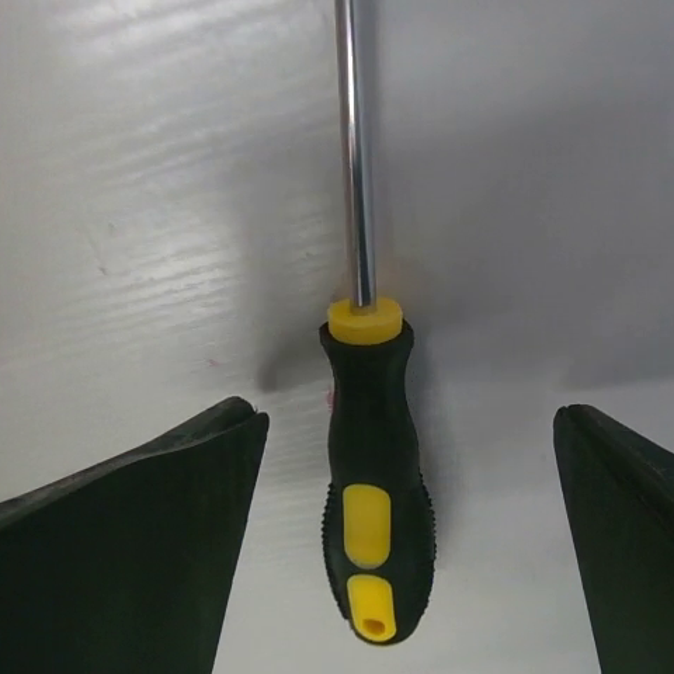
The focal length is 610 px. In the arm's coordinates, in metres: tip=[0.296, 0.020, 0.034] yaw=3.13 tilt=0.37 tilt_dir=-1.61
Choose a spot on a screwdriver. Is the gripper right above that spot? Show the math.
Screwdriver: pixel (379, 516)
Where the gripper would land: (407, 405)
Gap right in the image ≈ -0.007 m
Gap up in the image ≈ -0.027 m
Image right, in the arm's axes = (cos(yaw), sin(yaw)) = (cos(3.13), sin(3.13)) = (-1.000, 0.012)
Image up, in the arm's axes = (-sin(yaw), cos(yaw)) = (-0.012, -1.000)
Move = gap right · image right + gap up · image up = -0.007 · (-1.000, 0.012) + (-0.027) · (-0.012, -1.000) = (0.007, 0.027) m
Goal = tip + move = (0.296, 0.020) + (0.007, 0.027) = (0.303, 0.047) m
Length of the move = √(0.007² + 0.027²) = 0.028 m
Lined up (within 0.02 m)? 0.028 ≥ 0.02, so no
